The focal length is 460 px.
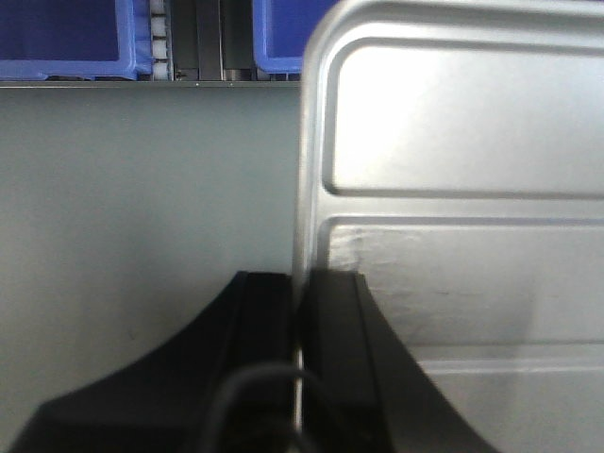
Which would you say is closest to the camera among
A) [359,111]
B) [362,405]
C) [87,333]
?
[362,405]

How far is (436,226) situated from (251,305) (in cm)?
6.2

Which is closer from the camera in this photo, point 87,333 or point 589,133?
point 589,133

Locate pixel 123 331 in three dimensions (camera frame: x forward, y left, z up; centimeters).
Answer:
(93.3, 33.4, -25.0)

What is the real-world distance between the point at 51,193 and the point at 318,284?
93.6 cm

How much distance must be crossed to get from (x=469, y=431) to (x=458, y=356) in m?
0.087

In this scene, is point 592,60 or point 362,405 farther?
point 592,60

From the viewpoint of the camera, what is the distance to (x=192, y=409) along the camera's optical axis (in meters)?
0.060

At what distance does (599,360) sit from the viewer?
0.148 meters

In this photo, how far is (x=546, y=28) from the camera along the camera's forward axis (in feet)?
0.396

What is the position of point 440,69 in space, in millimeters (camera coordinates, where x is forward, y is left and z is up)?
(122, -39, 36)

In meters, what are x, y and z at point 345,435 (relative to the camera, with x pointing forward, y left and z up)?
(0.067, -0.008, -0.033)

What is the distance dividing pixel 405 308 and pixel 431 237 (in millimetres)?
22

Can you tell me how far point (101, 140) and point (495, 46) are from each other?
2.941ft

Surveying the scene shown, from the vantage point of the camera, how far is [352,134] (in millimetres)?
124

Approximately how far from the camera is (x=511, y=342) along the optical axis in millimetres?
144

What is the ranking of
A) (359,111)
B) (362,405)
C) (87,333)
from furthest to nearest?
(87,333)
(359,111)
(362,405)

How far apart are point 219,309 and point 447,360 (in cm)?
8.3

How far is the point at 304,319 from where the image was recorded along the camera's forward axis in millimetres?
106

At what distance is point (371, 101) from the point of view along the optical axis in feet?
0.402

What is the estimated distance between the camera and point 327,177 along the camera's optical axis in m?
0.126

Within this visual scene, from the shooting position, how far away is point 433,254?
0.134 m
